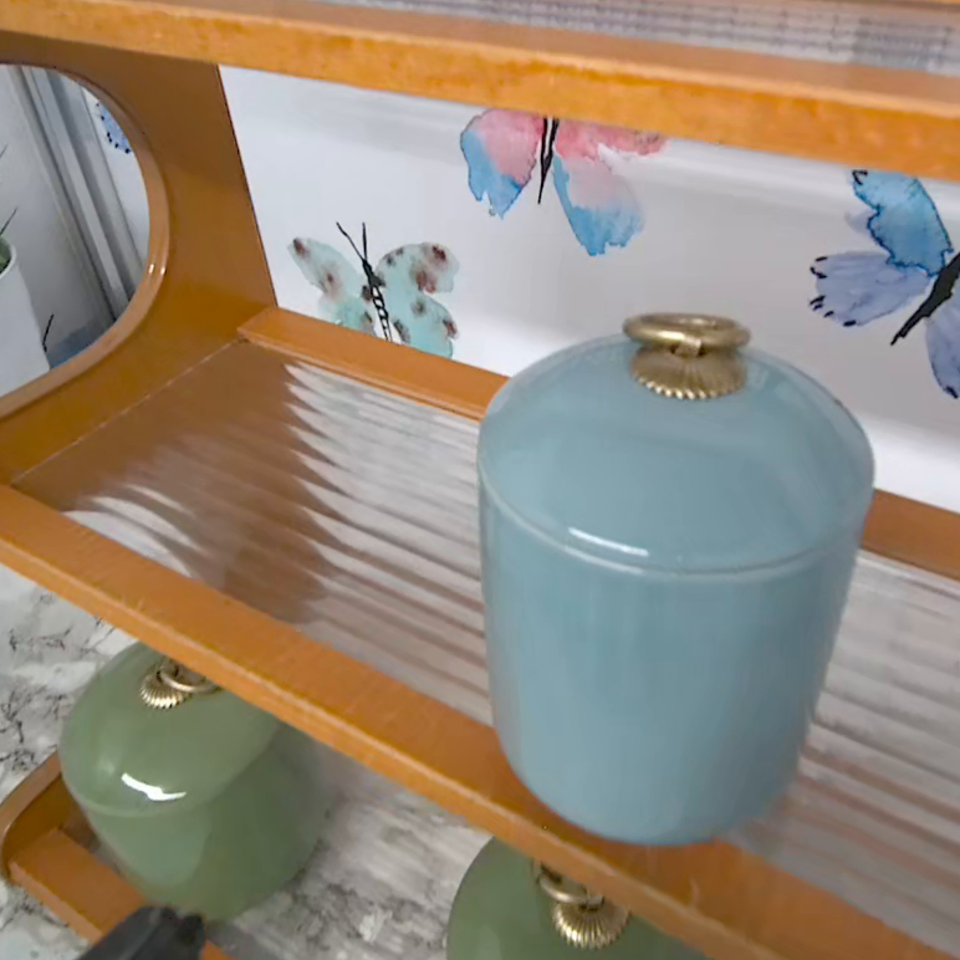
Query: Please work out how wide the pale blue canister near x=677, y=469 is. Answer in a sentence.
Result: The real-world width of the pale blue canister near x=677, y=469 is close to 0.065 meters.
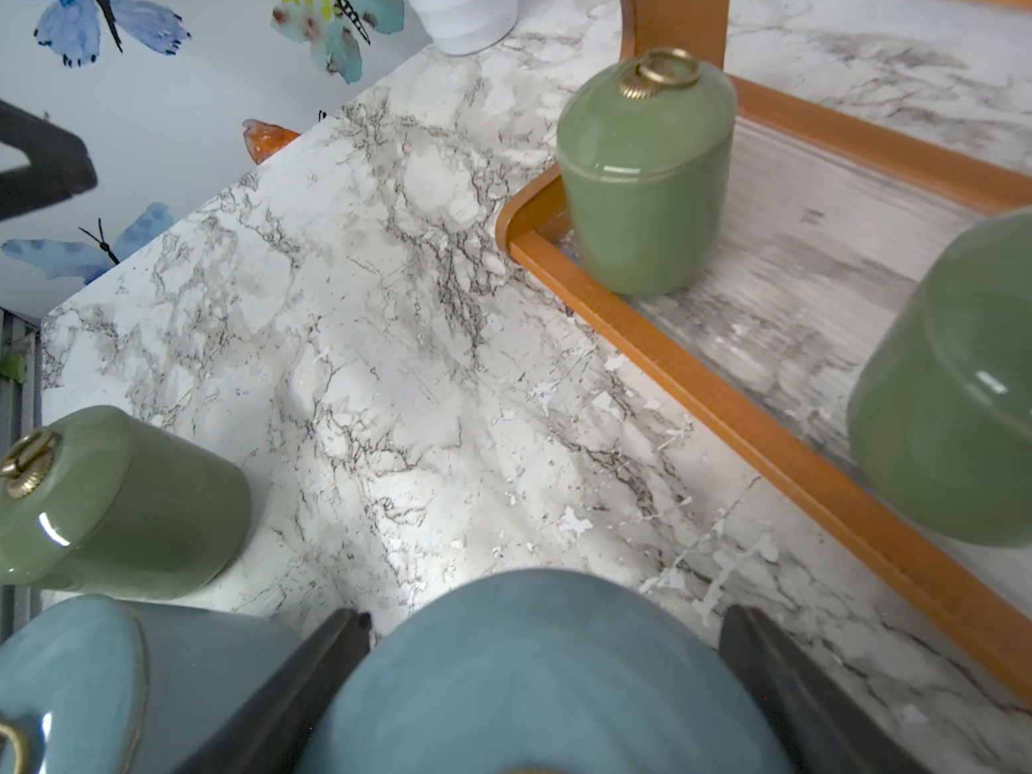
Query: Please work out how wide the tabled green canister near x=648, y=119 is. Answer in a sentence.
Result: The real-world width of the tabled green canister near x=648, y=119 is close to 0.071 meters.
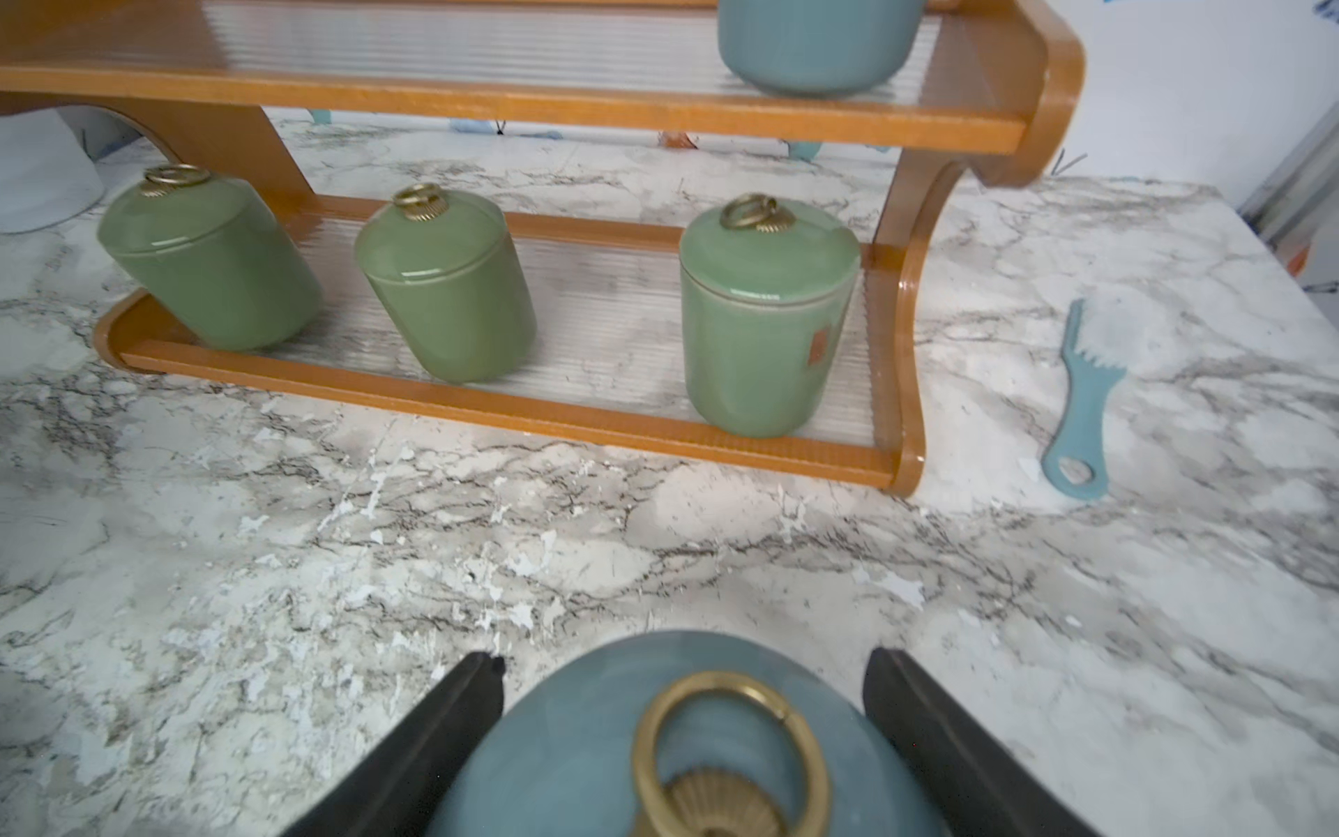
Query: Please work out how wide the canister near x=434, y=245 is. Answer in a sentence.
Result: The real-world width of the canister near x=434, y=245 is close to 0.071 meters.
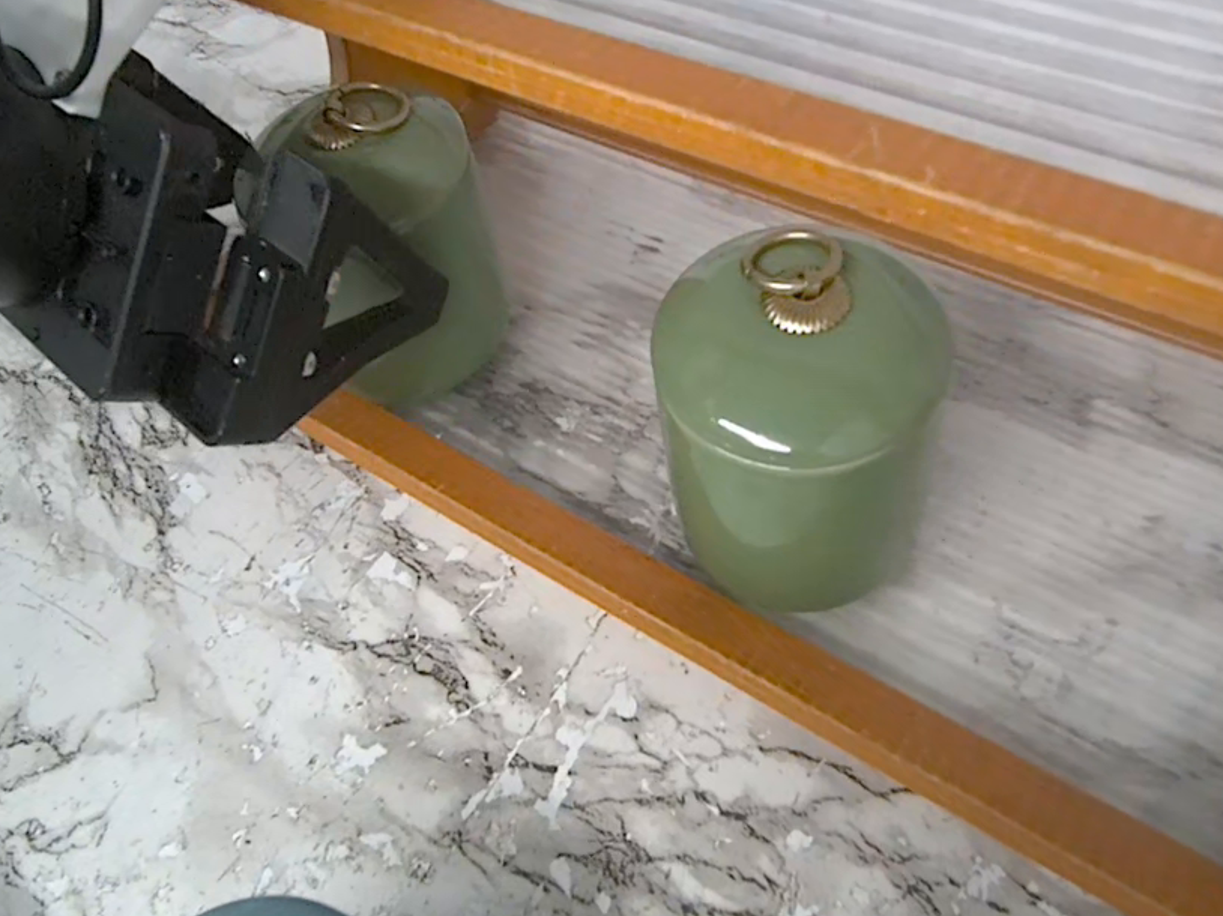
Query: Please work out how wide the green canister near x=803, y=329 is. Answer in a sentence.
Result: The real-world width of the green canister near x=803, y=329 is close to 0.065 meters.
